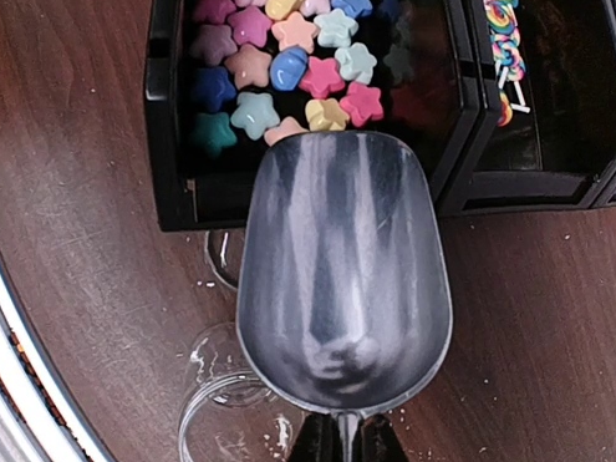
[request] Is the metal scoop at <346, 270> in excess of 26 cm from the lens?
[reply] No
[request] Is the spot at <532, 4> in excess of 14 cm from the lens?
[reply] Yes
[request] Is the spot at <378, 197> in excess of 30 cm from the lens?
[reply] No
